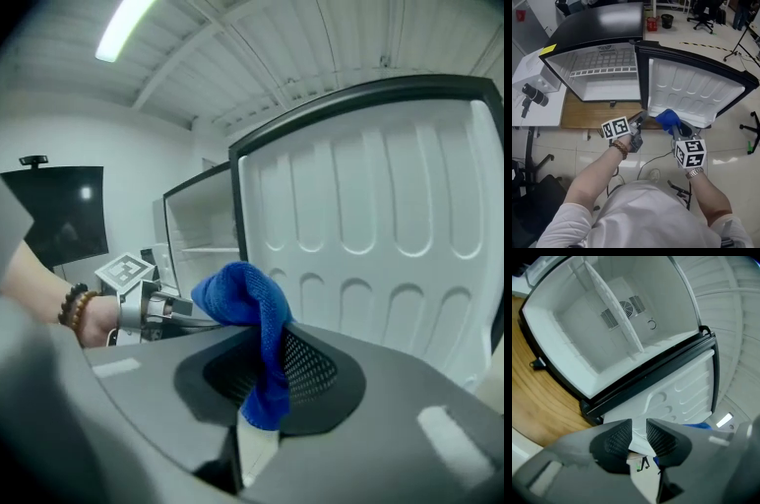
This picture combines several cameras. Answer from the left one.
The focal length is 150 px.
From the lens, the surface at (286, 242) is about 0.220 metres away.
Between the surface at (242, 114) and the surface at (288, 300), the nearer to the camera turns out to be the surface at (288, 300).
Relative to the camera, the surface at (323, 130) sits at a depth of 0.144 metres.
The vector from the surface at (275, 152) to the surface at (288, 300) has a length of 0.238 metres.
